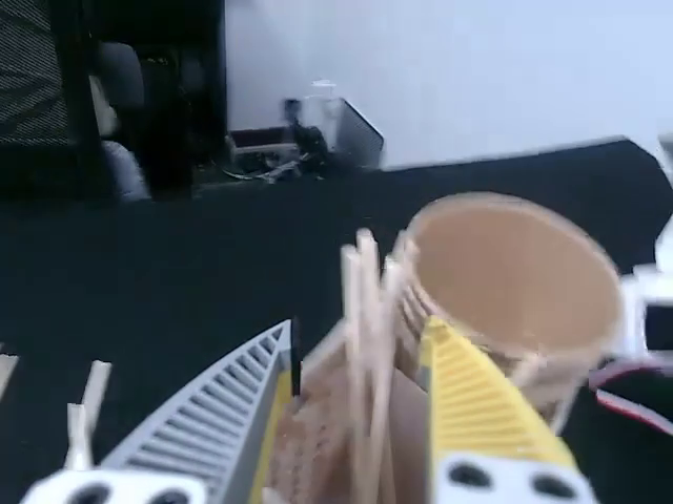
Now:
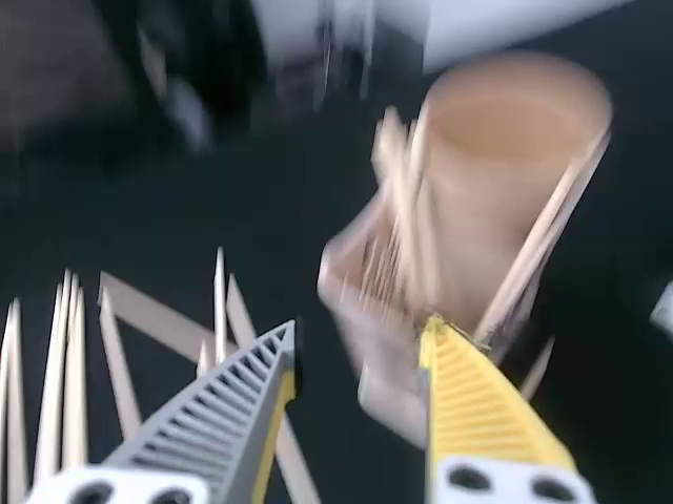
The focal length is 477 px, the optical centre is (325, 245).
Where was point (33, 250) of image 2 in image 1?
out of view
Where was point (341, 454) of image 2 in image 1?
out of view
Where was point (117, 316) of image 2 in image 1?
out of view
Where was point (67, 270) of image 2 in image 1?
out of view
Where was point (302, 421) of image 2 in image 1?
out of view
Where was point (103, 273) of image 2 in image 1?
out of view
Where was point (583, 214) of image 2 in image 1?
hidden
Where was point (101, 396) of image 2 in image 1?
out of view
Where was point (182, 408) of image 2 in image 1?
on the gripper
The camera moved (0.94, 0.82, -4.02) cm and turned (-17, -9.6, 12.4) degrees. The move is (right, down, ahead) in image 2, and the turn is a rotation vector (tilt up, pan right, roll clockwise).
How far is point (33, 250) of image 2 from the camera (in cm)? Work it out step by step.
In image 1: out of view, so can't triangulate
Depth ~ 43.5 cm
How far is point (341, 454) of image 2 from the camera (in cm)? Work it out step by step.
In image 1: out of view, so can't triangulate
Depth ~ 30.8 cm
